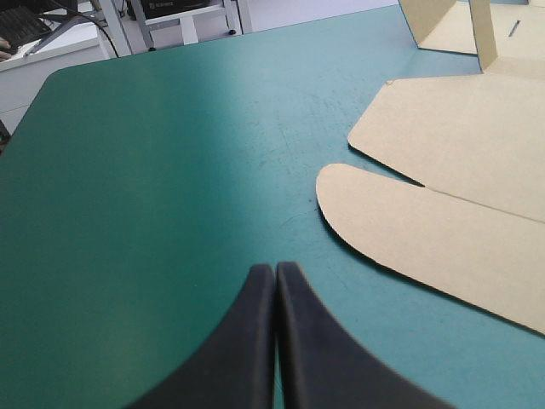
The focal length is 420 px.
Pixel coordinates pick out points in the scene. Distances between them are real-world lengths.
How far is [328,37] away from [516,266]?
1.493 ft

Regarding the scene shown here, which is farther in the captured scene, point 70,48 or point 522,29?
point 70,48

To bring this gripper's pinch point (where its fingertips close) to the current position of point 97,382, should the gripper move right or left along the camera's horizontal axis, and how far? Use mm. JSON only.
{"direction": "left", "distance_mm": 113}

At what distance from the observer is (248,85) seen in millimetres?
561

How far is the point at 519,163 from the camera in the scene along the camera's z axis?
383 mm

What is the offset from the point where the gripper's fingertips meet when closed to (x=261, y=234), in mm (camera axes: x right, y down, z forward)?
(-8, 12, 237)

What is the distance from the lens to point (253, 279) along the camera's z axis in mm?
104

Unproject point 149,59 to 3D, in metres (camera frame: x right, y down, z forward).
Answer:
(-0.189, -0.197, 0.669)

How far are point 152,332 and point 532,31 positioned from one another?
1.974 ft

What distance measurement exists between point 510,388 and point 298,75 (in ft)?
1.405

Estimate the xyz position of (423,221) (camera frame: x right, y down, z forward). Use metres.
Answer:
(0.126, 0.031, 0.344)

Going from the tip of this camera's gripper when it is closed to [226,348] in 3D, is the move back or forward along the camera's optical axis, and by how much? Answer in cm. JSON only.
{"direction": "back", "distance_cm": 4.4}

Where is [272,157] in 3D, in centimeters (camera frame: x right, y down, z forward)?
(0.4, -2.7, 43.7)

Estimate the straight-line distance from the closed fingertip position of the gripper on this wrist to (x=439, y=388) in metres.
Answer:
0.184

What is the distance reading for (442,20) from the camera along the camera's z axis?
62.9 centimetres

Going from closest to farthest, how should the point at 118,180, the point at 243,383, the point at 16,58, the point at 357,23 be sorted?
the point at 243,383 → the point at 118,180 → the point at 357,23 → the point at 16,58

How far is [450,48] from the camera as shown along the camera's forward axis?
561mm

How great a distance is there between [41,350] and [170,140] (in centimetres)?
25.4

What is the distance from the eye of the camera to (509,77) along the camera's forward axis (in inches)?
19.35

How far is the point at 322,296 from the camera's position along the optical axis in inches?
11.98

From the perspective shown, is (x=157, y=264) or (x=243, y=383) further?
(x=157, y=264)

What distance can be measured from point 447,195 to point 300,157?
144 millimetres

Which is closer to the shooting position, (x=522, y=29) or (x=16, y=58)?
(x=522, y=29)

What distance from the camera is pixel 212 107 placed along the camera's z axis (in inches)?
20.80

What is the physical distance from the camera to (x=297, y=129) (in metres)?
0.469

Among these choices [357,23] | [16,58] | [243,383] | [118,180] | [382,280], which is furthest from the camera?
[16,58]

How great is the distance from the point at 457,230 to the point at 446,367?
0.376 ft
